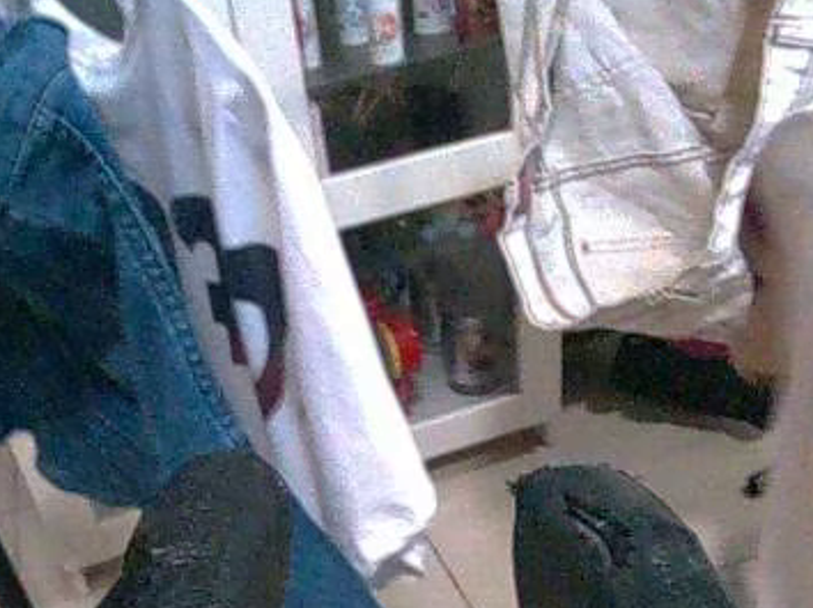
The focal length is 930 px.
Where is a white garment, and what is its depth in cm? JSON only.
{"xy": [200, 136], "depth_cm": 44.8}
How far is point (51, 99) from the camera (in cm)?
40.7
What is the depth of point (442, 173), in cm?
106.7
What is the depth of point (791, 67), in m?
0.54
